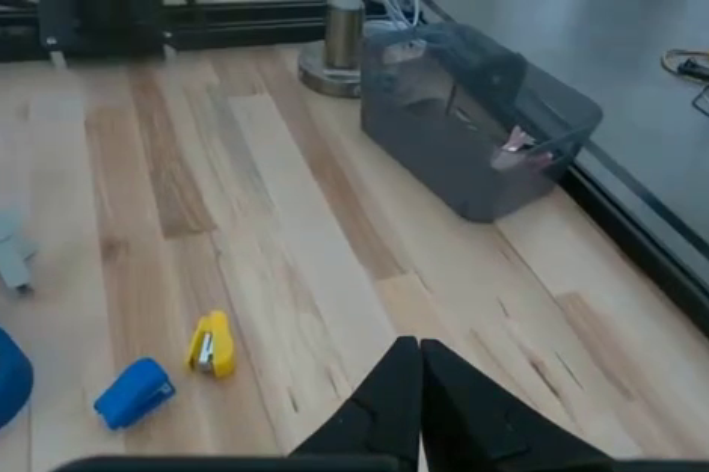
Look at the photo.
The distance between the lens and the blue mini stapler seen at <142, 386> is 26.7 centimeters.
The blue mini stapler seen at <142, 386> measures 2.5 centimeters across.
